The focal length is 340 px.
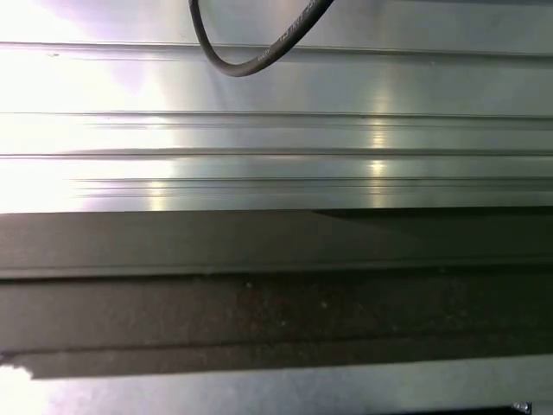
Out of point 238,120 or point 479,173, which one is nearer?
point 238,120

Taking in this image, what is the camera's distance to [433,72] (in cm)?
22.5

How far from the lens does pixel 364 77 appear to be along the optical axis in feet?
0.733

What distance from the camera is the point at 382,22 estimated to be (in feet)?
0.675

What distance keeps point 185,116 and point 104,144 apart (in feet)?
0.183

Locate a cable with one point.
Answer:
[258, 62]

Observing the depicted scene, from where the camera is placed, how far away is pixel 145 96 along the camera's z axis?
8.44 inches

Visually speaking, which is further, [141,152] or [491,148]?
[491,148]

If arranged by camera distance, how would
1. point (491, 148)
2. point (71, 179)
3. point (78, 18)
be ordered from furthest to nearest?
1. point (491, 148)
2. point (71, 179)
3. point (78, 18)

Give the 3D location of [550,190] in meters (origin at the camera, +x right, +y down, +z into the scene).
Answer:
(0.216, -0.018, 0.265)

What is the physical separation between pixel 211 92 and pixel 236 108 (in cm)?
1.9

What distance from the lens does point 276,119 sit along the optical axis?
22.9cm

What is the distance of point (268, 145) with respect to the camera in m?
0.234

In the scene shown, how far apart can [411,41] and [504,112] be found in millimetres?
90

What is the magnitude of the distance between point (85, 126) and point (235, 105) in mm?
96

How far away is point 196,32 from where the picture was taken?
197 millimetres

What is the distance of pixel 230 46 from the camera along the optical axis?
0.203 meters

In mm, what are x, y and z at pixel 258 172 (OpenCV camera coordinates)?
(-11, -29, 239)
